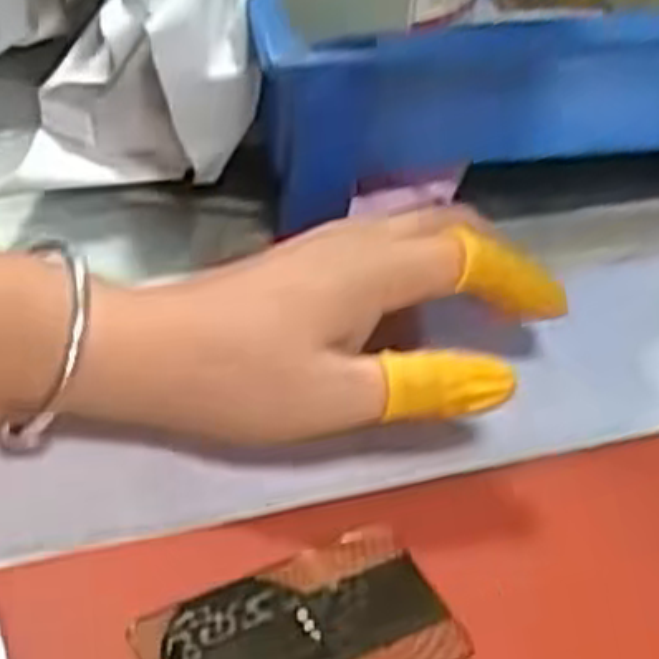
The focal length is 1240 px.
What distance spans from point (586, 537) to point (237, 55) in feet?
0.64

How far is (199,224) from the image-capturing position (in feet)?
1.60

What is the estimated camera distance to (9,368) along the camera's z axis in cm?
34.1

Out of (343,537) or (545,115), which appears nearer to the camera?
(343,537)

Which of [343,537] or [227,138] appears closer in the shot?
[343,537]

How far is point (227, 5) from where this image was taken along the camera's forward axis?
41.6 centimetres

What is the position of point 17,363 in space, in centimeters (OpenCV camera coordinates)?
(-8.7, 0.9, 34.0)

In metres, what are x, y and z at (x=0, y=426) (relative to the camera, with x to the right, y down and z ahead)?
(-0.098, 0.029, 0.364)

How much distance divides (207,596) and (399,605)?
54mm

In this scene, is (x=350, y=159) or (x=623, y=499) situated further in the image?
(x=350, y=159)

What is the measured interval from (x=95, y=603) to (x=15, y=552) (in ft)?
0.10

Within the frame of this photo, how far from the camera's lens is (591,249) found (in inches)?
19.05

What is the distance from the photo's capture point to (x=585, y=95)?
457 millimetres

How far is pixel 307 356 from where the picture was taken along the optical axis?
1.150 feet

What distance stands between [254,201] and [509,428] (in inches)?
5.41

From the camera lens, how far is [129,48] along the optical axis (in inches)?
17.77

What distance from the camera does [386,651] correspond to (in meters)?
0.34

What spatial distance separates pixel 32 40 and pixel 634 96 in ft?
0.82

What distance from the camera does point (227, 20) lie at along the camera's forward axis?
16.44 inches

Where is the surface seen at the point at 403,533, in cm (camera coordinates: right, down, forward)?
(2.1, 6.0, 36.8)

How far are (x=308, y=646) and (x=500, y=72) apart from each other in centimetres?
20.6
